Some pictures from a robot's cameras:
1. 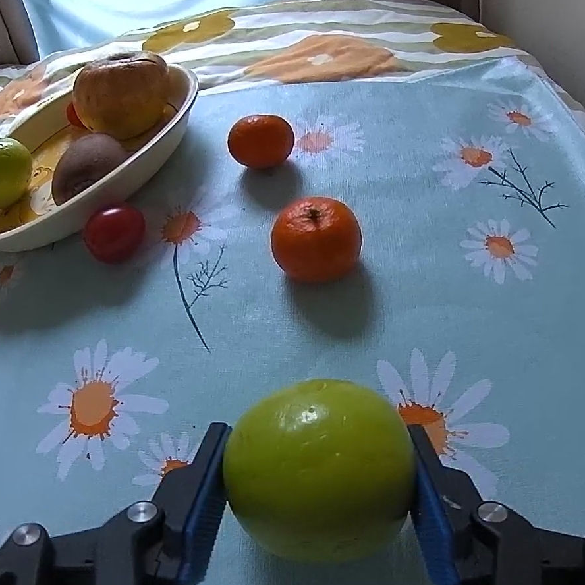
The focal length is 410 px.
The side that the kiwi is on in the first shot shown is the left.
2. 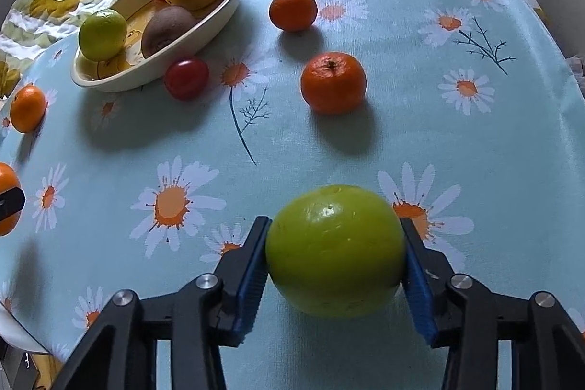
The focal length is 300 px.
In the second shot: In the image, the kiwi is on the left.
